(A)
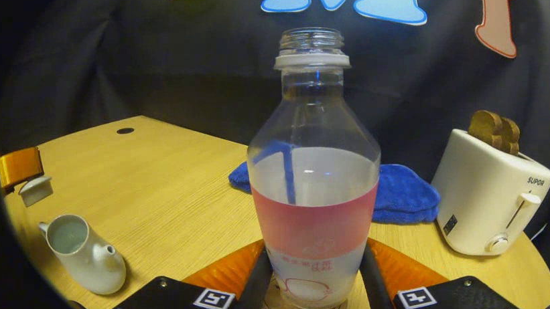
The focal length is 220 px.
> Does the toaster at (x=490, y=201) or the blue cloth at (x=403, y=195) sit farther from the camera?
The blue cloth is further away.
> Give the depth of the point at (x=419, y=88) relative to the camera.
Roughly 33.0 centimetres from the viewpoint.
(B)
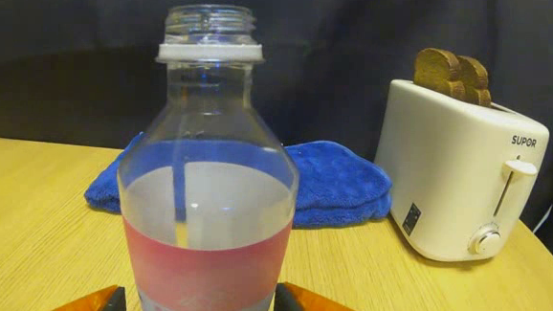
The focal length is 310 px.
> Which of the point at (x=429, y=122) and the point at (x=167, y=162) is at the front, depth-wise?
Closer: the point at (x=167, y=162)
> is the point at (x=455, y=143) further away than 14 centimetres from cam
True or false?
true
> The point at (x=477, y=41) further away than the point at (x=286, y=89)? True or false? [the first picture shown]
true
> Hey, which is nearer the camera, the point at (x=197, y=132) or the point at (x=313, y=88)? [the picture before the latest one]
The point at (x=313, y=88) is closer to the camera.
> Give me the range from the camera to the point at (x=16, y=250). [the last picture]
Maybe 19.1 centimetres.
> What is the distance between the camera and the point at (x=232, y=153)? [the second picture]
Approximately 8.4 centimetres.
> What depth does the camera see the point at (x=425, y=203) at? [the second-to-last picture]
Somewhere near 25.3 centimetres.
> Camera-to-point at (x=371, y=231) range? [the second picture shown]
The depth is 30.6 centimetres.
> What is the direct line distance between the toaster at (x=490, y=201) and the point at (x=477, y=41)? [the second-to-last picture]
Somewhere around 39.1 centimetres.
